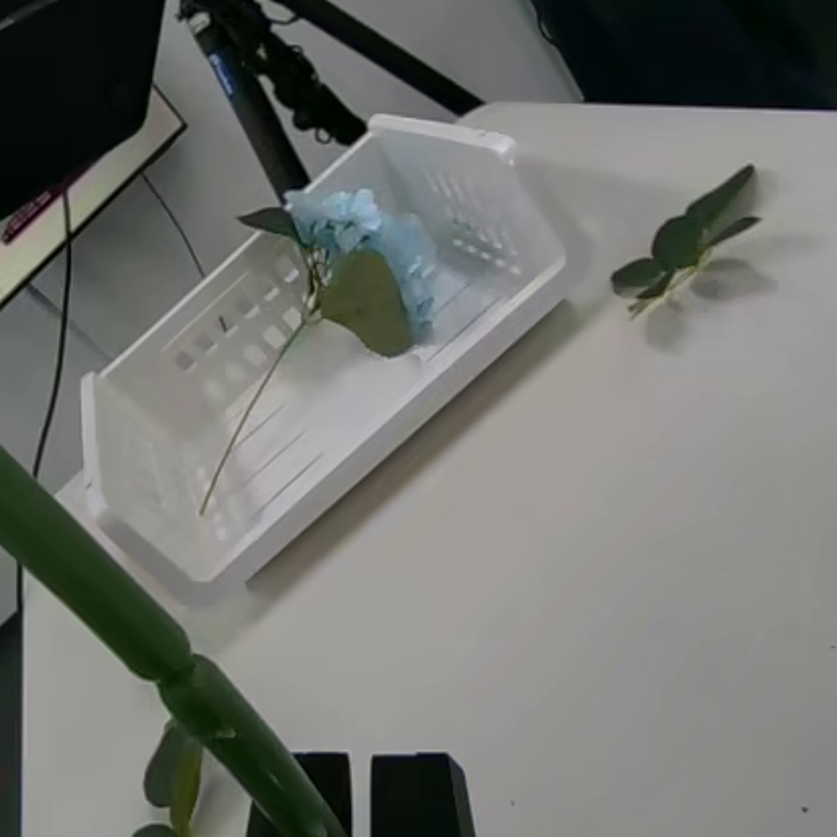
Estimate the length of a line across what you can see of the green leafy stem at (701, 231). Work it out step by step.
Physical size ≈ 11.1 cm
Edges: (624, 296), (752, 189)
Size in pixels = √((752 - 624)² + (296 - 189)²) = 167 px
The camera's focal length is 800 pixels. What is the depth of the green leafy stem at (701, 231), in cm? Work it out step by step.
Depth = focal length · physical size / size in pixels = 800 · 11.1 / 167 = 53.2 cm
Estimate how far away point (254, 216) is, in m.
0.678
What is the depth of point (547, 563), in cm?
41.5
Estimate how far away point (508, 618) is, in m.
0.405
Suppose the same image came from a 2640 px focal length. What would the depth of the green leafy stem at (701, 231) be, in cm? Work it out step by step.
Depth = focal length · physical size / size in pixels = 2640 · 11.1 / 167 = 175.5 cm
